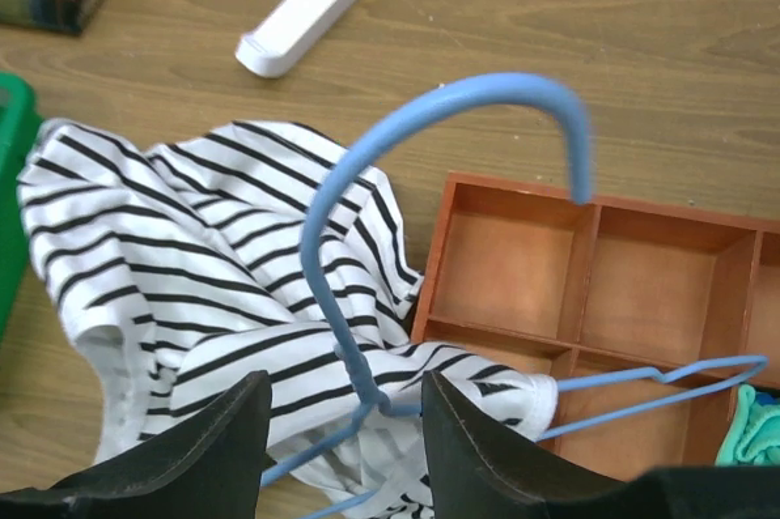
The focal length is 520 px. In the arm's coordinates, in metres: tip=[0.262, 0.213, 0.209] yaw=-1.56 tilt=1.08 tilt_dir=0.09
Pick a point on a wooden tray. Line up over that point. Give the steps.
Wooden tray: at (579, 286)
Going straight down, the gripper lands at: (398, 406)
Offset right in the image ≈ 0.111 m
Offset up in the image ≈ 0.066 m
Image right, in the arm's axes = (cos(yaw), sin(yaw)) = (cos(-1.56), sin(-1.56)) = (0.011, -1.000)
Image up, in the arm's axes = (-sin(yaw), cos(yaw)) = (1.000, 0.011)
Move = offset right × image right + offset up × image up = 0.111 × (0.011, -1.000) + 0.066 × (1.000, 0.011) = (0.067, -0.110) m
Goal = tip + move = (0.262, 0.213) + (0.067, -0.110) = (0.329, 0.103) m
Distance to move = √(0.067² + (-0.110)²) = 0.129 m
Lined up before moving (within 0.02 m)? 0.129 ≥ 0.02, so no
